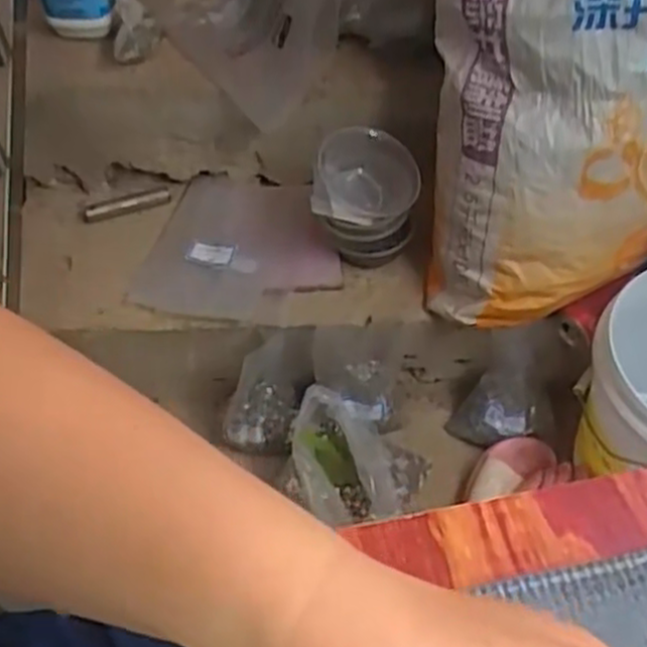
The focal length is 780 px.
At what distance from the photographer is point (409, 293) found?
41.00 inches

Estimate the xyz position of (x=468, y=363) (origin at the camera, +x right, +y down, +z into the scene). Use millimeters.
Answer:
(199, 54, 1072)

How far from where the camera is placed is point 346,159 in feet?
3.305

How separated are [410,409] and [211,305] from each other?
1.057 feet

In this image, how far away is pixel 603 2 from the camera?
74.4 centimetres

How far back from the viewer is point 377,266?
1.051m

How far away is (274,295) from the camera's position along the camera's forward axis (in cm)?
102.5

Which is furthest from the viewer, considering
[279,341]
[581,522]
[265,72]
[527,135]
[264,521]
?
[265,72]

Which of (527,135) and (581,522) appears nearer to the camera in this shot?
(581,522)

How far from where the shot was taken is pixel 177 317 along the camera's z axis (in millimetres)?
1027

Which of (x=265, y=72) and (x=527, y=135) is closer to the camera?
(x=527, y=135)

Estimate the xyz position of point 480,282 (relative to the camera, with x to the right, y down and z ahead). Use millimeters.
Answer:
(185, -49, 919)

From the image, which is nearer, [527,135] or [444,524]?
[444,524]

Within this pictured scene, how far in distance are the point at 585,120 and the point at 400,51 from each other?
354 millimetres

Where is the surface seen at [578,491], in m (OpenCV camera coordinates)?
(0.101, 0.066, 0.307)

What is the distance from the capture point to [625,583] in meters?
0.278

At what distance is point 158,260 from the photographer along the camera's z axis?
1118 millimetres

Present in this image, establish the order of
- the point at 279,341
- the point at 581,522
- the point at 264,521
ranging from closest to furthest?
the point at 264,521, the point at 581,522, the point at 279,341

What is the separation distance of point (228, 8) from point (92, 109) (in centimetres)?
25.4

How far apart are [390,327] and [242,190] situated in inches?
12.88

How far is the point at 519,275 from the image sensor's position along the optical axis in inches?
34.89

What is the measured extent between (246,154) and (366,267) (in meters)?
0.244

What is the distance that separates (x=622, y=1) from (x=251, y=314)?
0.553 m
